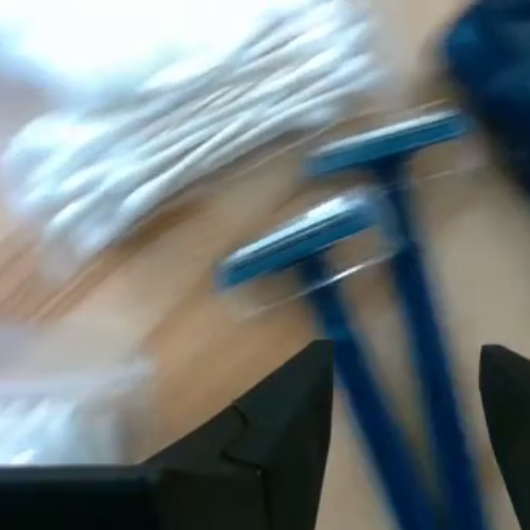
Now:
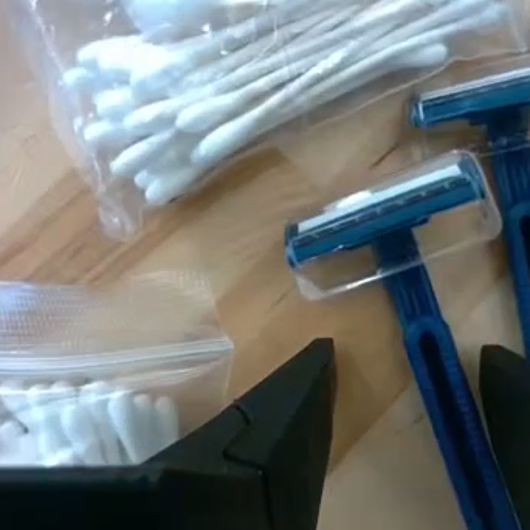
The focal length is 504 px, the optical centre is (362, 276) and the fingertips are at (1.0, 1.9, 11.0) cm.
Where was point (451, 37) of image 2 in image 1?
[334, 102]
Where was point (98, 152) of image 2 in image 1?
[37, 213]
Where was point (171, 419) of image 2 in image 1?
[110, 433]
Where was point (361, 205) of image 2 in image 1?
[282, 235]
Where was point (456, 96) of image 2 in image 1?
[344, 149]
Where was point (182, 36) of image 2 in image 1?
[105, 116]
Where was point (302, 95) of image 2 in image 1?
[212, 155]
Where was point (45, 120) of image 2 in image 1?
out of view
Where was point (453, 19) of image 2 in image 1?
[334, 86]
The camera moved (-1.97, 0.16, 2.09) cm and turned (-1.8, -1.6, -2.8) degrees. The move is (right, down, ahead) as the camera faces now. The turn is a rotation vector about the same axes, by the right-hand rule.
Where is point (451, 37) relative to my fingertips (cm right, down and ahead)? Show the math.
In image 1: (334, 102)
Lens distortion: small
Without the rotation = (334, 102) rotated by (1.8, 1.6, 2.8) degrees = (357, 83)
Disparity in x = 357 - 451 = -94 px
Pixels from centre = 357 - 362 = -5 px
Depth = (focal length · move right - pixels from centre · move ahead) / disparity = (504 · (-1.97) - (-5) · 2.09) / (-94) = (-992.88 - (-10.45)) / (-94) = -982.43 / (-94) = 10.5 cm
Right of the camera = (x - centre x) · depth / focal length = (451 - 362) · 10.5 / 504 = 1.9 cm
Down from the camera = (y - centre y) · depth / focal length = (37 - 276) · 10.5 / 504 = -5.0 cm
From the fingertips = (right, down, depth) - fingertips = (1.9, -5.0, 10.5) - (1.0, 1.9, 11.0) = (0.9, -6.9, -0.5) cm
Would closing now pinch that exact spot? no
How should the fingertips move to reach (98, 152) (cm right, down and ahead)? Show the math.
In image 1: (37, 213)
Lens distortion: small
Without the rotation = (37, 213) rotated by (1.8, 1.6, 2.8) degrees = (59, 183)
Disparity in x = 59 - 98 = -39 px
Pixels from centre = 59 - 362 = -303 px
Depth = (focal length · move right - pixels from centre · move ahead) / disparity = (504 · (-1.97) - (-303) · 2.09) / (-39) = (-992.88 - (-633.27)) / (-39) = -359.61 / (-39) = 9.2 cm
Right of the camera = (x - centre x) · depth / focal length = (98 - 362) · 9.2 / 504 = -4.8 cm
Down from the camera = (y - centre y) · depth / focal length = (152 - 276) · 9.2 / 504 = -2.3 cm
From the fingertips = (right, down, depth) - fingertips = (-4.8, -2.3, 9.2) - (1.0, 1.9, 11.0) = (-5.8, -4.2, -1.8) cm
Would closing now pinch that exact spot? no
